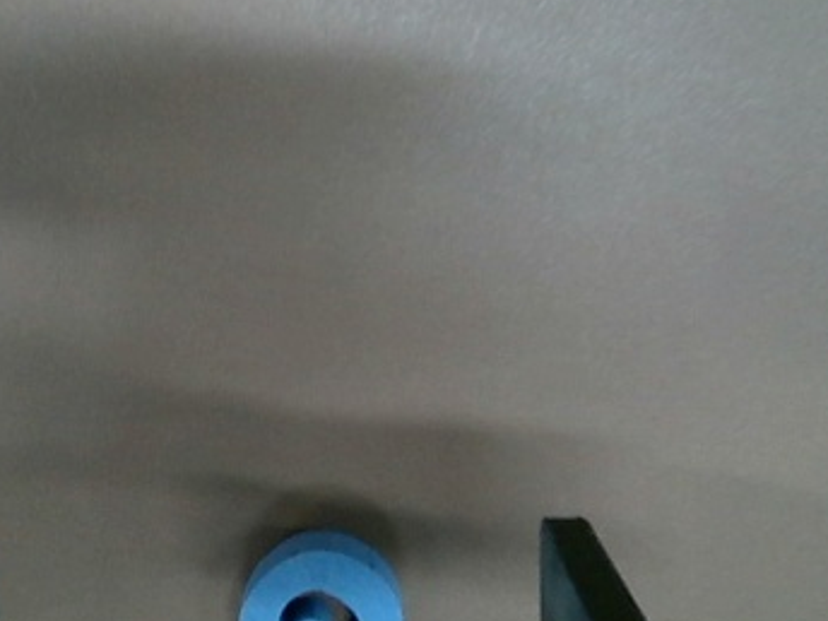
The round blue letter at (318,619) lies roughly 3 cm from the fingertips.
